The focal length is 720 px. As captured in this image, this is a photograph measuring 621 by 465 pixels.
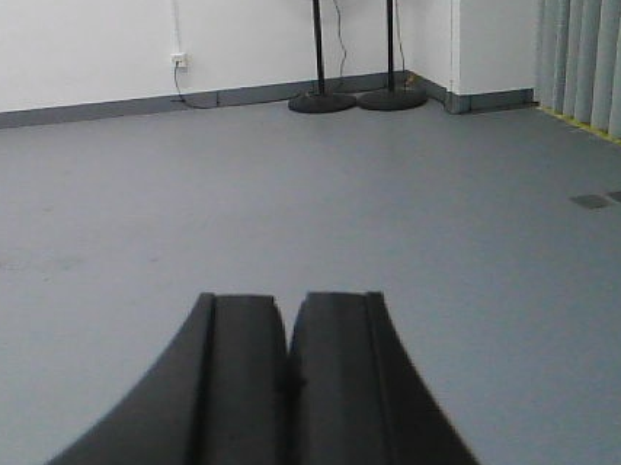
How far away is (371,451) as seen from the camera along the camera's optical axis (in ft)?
0.29

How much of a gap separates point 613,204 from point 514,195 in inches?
12.95

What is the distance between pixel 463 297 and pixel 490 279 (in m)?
0.13

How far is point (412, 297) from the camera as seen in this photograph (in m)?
2.03

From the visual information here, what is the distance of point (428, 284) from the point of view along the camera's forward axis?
2096 millimetres

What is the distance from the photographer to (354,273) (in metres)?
2.18

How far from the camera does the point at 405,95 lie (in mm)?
4002

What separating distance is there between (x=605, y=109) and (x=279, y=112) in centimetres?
167.3

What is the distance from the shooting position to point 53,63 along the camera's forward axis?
3911 millimetres

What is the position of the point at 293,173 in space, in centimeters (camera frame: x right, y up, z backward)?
(-7.3, 24.8, -301.6)

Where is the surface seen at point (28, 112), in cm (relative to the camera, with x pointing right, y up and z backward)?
(-159.4, 67.7, -398.9)

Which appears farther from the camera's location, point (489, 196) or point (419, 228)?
point (489, 196)

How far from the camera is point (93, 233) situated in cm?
257.8

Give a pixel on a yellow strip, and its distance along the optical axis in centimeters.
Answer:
(601, 132), 324.4 centimeters

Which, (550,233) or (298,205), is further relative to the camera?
(298,205)

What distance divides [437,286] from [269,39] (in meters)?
2.45

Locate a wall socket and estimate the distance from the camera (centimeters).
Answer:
(178, 58), 400.0 centimeters

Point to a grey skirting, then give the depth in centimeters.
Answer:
(63, 112), 402.1 centimeters

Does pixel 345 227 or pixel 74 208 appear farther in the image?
pixel 74 208

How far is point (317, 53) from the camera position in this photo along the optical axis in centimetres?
398.0
